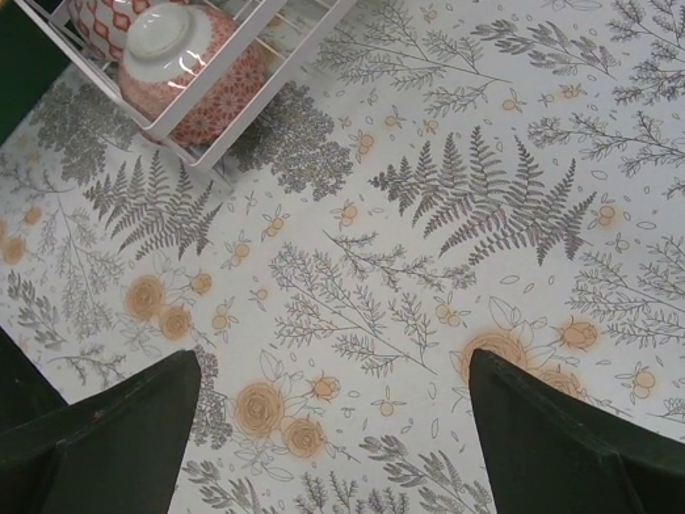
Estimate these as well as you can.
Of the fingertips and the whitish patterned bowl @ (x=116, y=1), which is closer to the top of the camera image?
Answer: the whitish patterned bowl @ (x=116, y=1)
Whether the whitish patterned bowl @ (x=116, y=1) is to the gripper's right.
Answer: no
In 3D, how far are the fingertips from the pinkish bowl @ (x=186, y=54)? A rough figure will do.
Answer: 29 cm
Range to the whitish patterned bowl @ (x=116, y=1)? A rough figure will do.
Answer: 41 cm
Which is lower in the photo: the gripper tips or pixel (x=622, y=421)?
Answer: pixel (x=622, y=421)
